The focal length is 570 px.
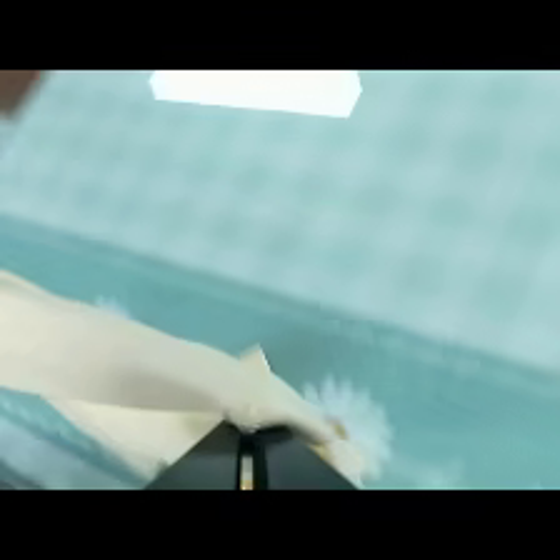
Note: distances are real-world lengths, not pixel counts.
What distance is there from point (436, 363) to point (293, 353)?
139mm

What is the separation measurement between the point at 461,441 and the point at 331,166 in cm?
32.2

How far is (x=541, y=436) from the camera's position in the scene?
47.2 centimetres

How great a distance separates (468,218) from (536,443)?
21.8 cm

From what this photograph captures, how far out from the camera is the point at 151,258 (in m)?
0.697

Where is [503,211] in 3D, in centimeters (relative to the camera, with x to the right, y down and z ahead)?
(24.8, -9.5, 54.7)

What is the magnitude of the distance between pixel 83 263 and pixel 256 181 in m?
0.247

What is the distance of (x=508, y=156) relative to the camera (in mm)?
564

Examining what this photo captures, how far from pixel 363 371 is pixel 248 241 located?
0.202 meters

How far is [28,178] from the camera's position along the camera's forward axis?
0.829 m

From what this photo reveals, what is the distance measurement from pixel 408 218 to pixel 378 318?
0.109 meters

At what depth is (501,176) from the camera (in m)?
0.559

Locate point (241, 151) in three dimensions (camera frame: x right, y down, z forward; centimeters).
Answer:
(-0.2, -19.4, 69.5)

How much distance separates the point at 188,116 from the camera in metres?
0.745

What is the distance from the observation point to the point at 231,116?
719 millimetres

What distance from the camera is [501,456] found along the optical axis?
0.480m

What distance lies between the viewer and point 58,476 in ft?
2.087

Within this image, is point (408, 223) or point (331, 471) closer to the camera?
point (331, 471)

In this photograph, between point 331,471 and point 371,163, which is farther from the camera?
point 371,163

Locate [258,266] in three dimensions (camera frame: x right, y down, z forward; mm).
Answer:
(17, -50, 636)
